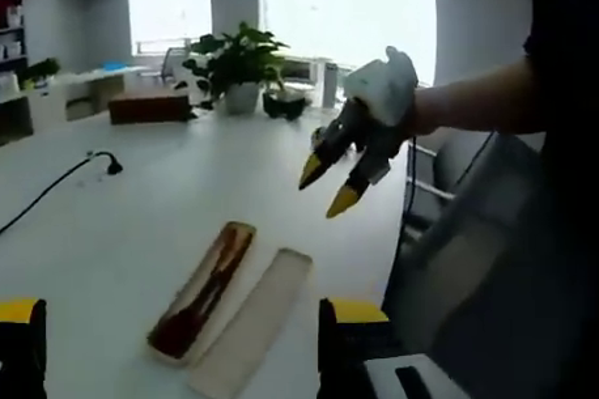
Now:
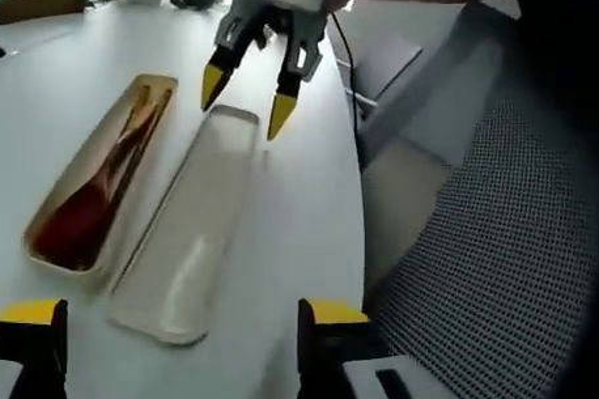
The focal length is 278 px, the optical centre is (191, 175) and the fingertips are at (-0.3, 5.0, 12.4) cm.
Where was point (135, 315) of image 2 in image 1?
[202, 382]
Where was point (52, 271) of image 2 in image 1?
[159, 356]
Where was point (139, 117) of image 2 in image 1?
[225, 260]
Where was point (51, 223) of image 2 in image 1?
[163, 328]
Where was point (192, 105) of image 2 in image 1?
[271, 239]
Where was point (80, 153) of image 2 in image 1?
[187, 285]
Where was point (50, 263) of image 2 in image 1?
[159, 352]
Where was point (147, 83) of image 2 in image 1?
[234, 227]
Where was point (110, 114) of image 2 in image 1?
[206, 257]
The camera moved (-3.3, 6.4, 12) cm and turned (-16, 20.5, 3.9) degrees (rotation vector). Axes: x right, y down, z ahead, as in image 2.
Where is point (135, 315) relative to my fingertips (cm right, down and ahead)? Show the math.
In image 1: (202, 382)
Lens distortion: too large to triangulate
Depth ≈ 13.1 cm
Right of the camera ≈ -3.0 cm
Down from the camera ≈ 7.4 cm
From the fingertips = (right, down, depth) - fingertips = (-3.0, 7.4, 13.1) - (-0.3, 5.0, 12.4) = (-2.7, 2.4, 0.7) cm
Between the fingers? no
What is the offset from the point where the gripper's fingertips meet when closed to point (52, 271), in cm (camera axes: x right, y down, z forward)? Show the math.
In image 1: (159, 356)
Lens distortion: too large to triangulate
Depth ≈ 13.5 cm
Right of the camera ≈ -7.8 cm
Down from the camera ≈ 5.4 cm
From the fingertips = (right, down, depth) - fingertips = (-7.8, 5.4, 13.5) - (-0.3, 5.0, 12.4) = (-7.5, 0.4, 1.1) cm
Between the fingers? no
